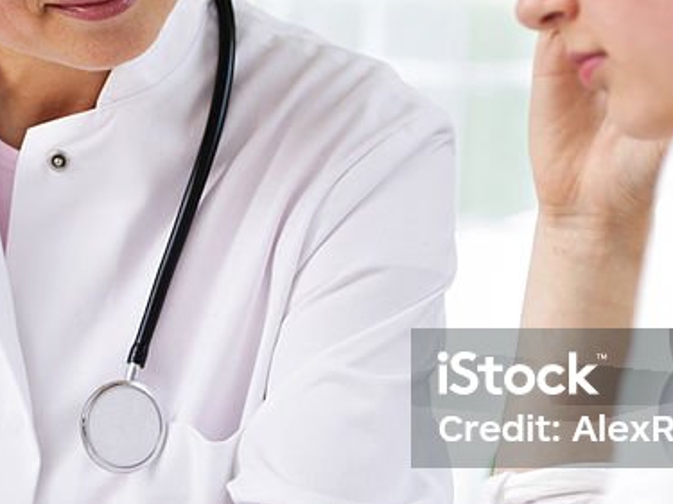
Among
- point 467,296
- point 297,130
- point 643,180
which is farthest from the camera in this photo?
point 467,296

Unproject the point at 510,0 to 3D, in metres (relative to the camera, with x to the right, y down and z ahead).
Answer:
(0.29, -0.42, 2.95)

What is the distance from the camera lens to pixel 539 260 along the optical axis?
122 cm

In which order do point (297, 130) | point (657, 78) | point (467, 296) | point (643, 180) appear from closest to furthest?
point (657, 78)
point (643, 180)
point (297, 130)
point (467, 296)

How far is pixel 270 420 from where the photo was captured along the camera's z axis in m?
1.27

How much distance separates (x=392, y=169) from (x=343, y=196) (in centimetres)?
5

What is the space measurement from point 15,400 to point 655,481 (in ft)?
2.42

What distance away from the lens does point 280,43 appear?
153 centimetres

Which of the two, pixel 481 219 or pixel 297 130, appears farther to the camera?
pixel 481 219

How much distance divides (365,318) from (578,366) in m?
0.19

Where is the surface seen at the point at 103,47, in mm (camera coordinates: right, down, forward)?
(-185, -162, 1369)

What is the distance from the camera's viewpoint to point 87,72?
4.96 feet

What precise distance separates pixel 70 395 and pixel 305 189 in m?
0.25

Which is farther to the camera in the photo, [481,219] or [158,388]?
[481,219]

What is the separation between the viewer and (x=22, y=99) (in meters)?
1.52

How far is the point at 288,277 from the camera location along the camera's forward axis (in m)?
1.37

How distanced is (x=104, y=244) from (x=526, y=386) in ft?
1.33

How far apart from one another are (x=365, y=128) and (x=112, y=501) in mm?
365

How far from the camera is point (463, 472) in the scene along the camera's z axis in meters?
2.88

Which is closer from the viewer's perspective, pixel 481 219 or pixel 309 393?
pixel 309 393

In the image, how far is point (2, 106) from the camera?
60.1 inches

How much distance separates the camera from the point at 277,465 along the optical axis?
4.06 ft

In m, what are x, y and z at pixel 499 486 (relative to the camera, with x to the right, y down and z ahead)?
(0.10, 0.15, 1.12)
